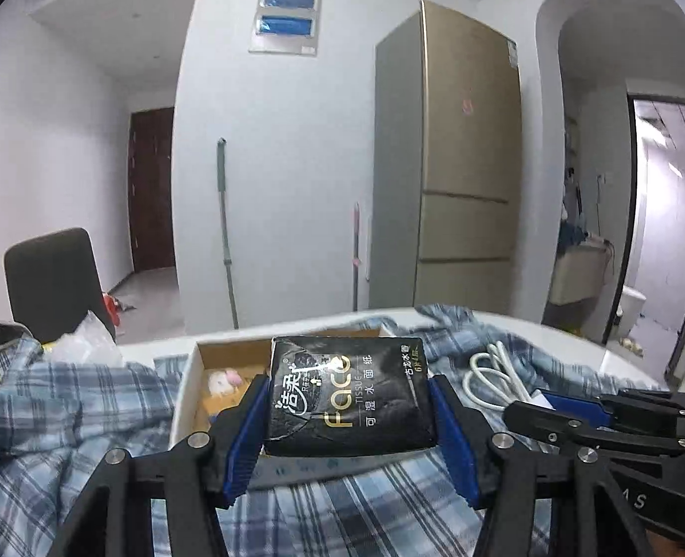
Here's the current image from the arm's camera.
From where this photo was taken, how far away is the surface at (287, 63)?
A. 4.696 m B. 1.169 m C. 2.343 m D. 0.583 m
B. 1.169 m
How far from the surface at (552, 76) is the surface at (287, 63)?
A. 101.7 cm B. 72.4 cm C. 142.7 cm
C. 142.7 cm
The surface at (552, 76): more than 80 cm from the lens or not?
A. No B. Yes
B. Yes
